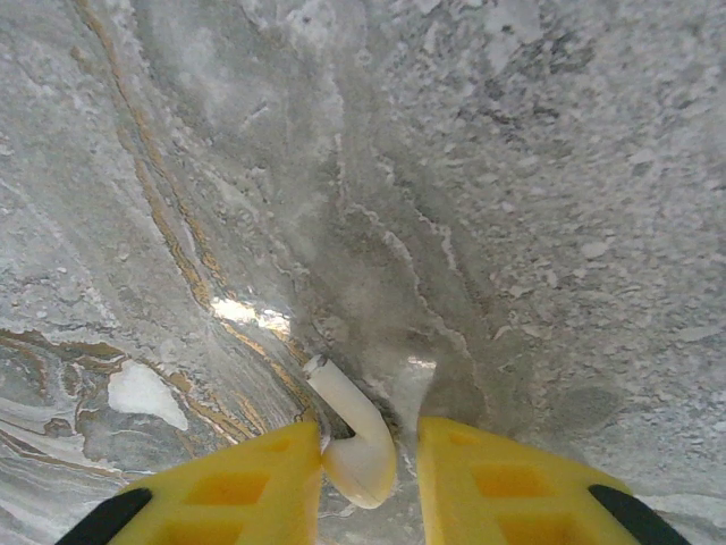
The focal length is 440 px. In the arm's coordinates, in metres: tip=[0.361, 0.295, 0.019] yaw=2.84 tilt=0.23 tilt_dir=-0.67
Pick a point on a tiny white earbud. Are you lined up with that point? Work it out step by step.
Tiny white earbud: at (361, 460)
Going straight down, the gripper lands at: (369, 440)
Error right in the image ≈ -0.001 m
Error up in the image ≈ -0.001 m
Image right, in the arm's axes = (cos(yaw), sin(yaw)) = (cos(2.84), sin(2.84)) = (-0.955, 0.297)
Image up, in the arm's axes = (-sin(yaw), cos(yaw)) = (-0.297, -0.955)
Move = error right × image right + error up × image up = -0.001 × (-0.955, 0.297) + (-0.001) × (-0.297, -0.955) = (0.001, 0.001) m
Goal = tip + move = (0.361, 0.295) + (0.001, 0.001) = (0.362, 0.296) m
Length of the move = √(0.001² + 0.001²) = 0.001 m
Lined up (within 0.02 m)? 0.001 < 0.02, so yes
